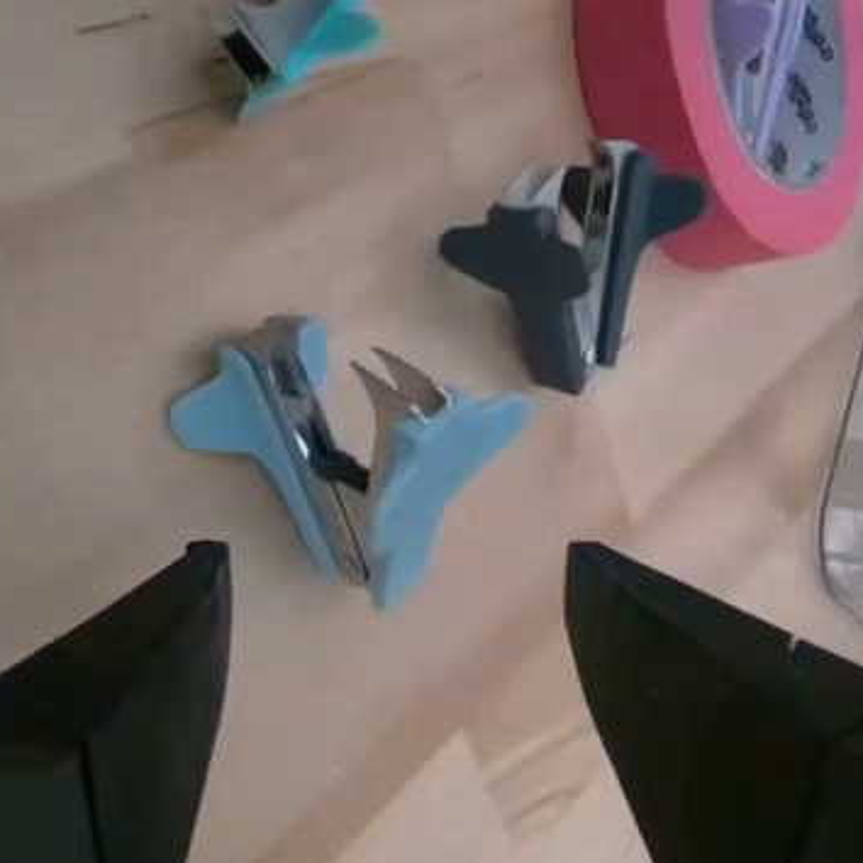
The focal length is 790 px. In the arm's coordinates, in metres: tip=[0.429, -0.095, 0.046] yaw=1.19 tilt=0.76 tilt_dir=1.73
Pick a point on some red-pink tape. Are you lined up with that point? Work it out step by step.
Red-pink tape: pixel (720, 127)
Where the gripper would land if it went straight down: (232, 554)
Offset right in the picture: about 0.121 m
Offset up in the picture: about 0.099 m
Picture right, in the arm's axes = (cos(yaw), sin(yaw)) = (cos(1.19), sin(1.19)) = (0.372, 0.928)
Picture up, in the arm's axes = (-sin(yaw), cos(yaw)) = (-0.928, 0.372)
Move = offset right * picture right + offset up * picture up = 0.121 * (0.372, 0.928) + 0.099 * (-0.928, 0.372) = (-0.047, 0.149) m
New position = tip + move = (0.429, -0.095) + (-0.047, 0.149) = (0.382, 0.054) m
Distance to move = sqrt((-0.047)^2 + 0.149^2) = 0.156 m
Lined up (within 0.02 m)? 0.156 >= 0.02, so no
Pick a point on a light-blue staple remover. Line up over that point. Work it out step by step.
Light-blue staple remover: pixel (347, 457)
Where the gripper would land if it went straight down: (232, 554)
Offset right in the picture: about 0.017 m
Offset up in the picture: about 0.017 m
Picture right, in the arm's axes = (cos(yaw), sin(yaw)) = (cos(1.19), sin(1.19)) = (0.372, 0.928)
Picture up, in the arm's axes = (-sin(yaw), cos(yaw)) = (-0.928, 0.372)
Move = offset right * picture right + offset up * picture up = 0.017 * (0.372, 0.928) + 0.017 * (-0.928, 0.372) = (-0.009, 0.022) m
New position = tip + move = (0.429, -0.095) + (-0.009, 0.022) = (0.420, -0.073) m
Distance to move = sqrt((-0.009)^2 + 0.022^2) = 0.024 m
Already lined up (within 0.02 m)? 0.024 >= 0.02, so no
